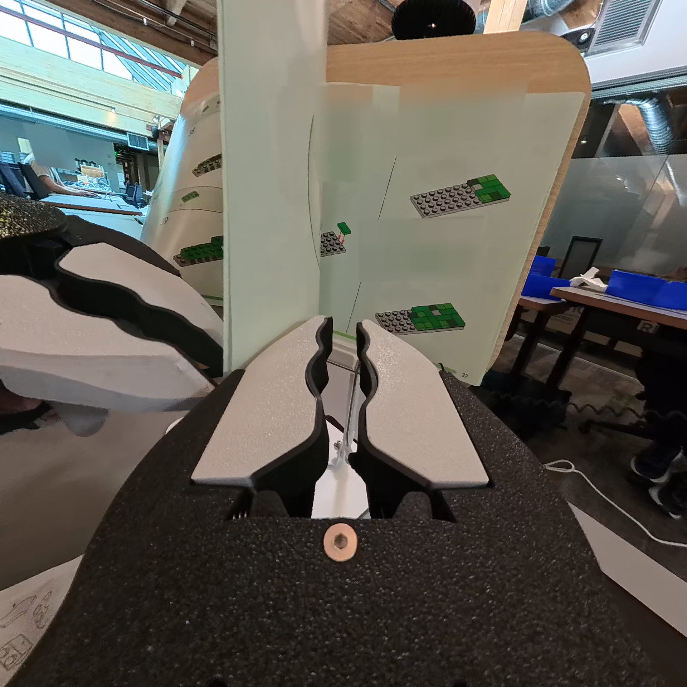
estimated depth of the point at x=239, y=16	8 centimeters
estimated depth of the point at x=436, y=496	6 centimeters
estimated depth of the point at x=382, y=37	408 centimeters
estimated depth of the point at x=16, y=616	17 centimeters
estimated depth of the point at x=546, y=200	18 centimeters
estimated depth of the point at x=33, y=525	23 centimeters
